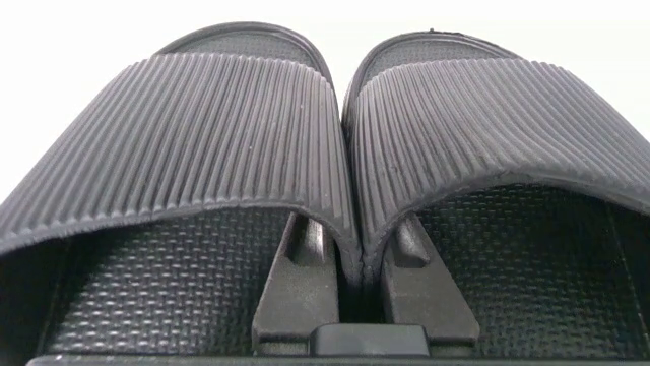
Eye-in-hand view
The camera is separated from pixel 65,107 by 255 millimetres.
